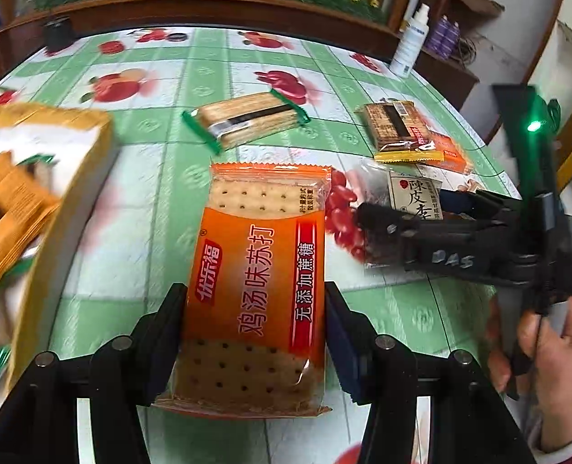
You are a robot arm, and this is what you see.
Operator: Estimate depth: the spot at pixel (94, 266). I need it in m.
Robot: 0.138 m.
Operator: How far from the camera would you say the spot at pixel (349, 221) is? I need it in m.
Robot: 0.208 m.
Operator: What's the z-distance of the spot at pixel (322, 73) from the camera? I need it in m.
Robot: 0.370 m.
Operator: Give me the range from the camera to the spot at pixel (93, 228). I need it in m.
Robot: 0.151 m.
Operator: Please compute the straight-line distance between the spot at pixel (93, 228) and the spot at pixel (180, 190). I need it in m.
Robot: 0.068 m.
Operator: What's the distance to the spot at pixel (110, 353) from the camera position? I need it in m.
Robot: 0.061 m.
Operator: The spot at pixel (94, 266) from the spot at pixel (349, 221), distance? I need it in m.
Robot: 0.179 m.
